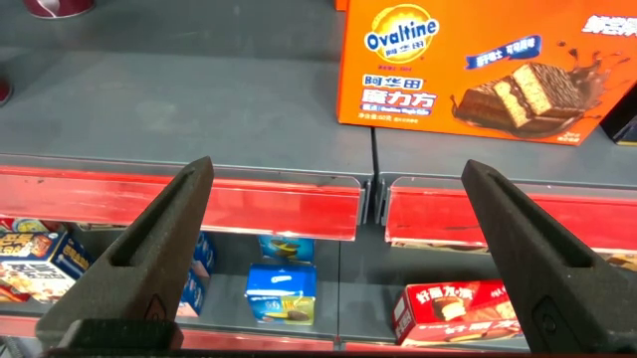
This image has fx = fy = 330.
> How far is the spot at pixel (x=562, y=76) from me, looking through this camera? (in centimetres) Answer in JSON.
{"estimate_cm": 19.6}
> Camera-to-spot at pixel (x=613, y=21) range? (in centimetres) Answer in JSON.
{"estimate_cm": 17.1}
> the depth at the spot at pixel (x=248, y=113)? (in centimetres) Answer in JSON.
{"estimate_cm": 25.9}
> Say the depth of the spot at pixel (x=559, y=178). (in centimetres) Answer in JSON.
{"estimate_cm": 21.5}
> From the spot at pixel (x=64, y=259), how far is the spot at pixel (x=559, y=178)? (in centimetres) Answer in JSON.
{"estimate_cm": 60.6}
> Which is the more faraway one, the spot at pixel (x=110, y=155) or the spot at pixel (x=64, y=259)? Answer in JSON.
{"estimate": "spot at pixel (x=64, y=259)"}
